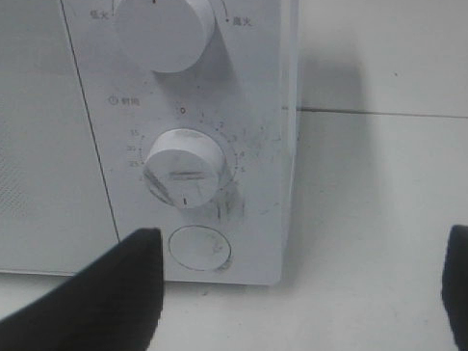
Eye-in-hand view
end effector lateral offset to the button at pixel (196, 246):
left 58mm
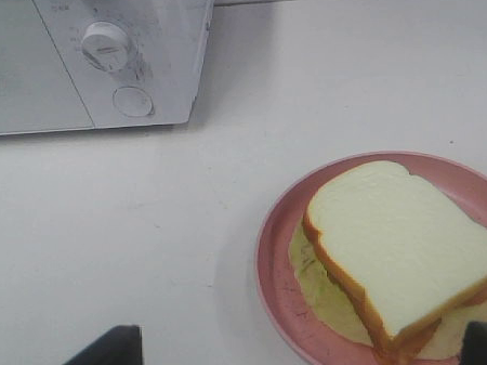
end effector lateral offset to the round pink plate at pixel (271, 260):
left 17mm
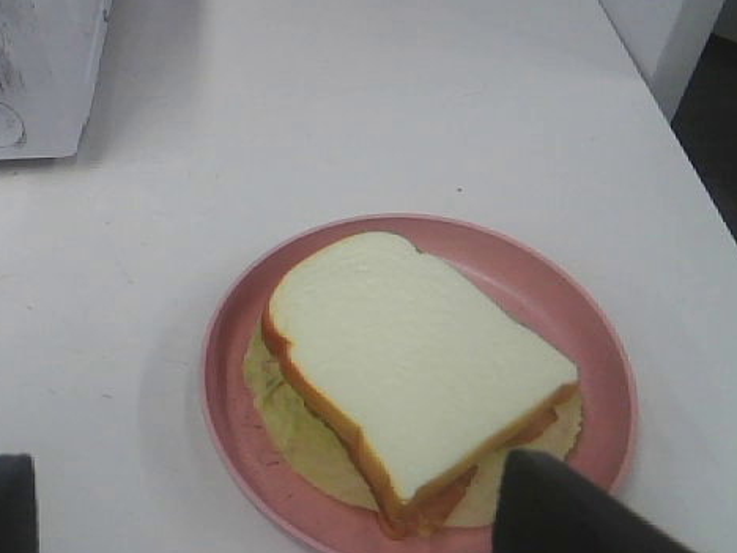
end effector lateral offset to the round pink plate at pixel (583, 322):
right 170mm
